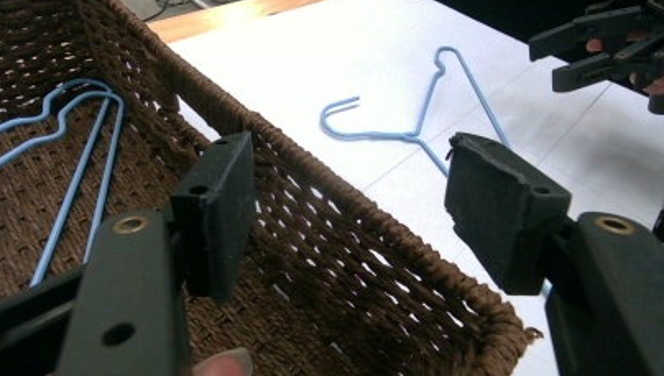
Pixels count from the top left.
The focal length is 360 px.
### Identify the one closer to the camera: the spot at [408, 209] or the spot at [32, 368].
The spot at [32, 368]

### what depth is the spot at [413, 181] at
32.3 cm

### I'm trying to figure out how much farther back the spot at [365, 22] is than the spot at [380, 160]. Any idea?
19.0 cm

### how far away is the spot at [470, 217] from the camera in this shot
10.3 cm

### How far does the spot at [32, 368] sit from the spot at [380, 160]?
29.7 cm

### how far away is the spot at [365, 22] from the spot at [470, 217]
49.3 cm

### Need depth of the spot at [656, 153] from the camera.
40.1 cm

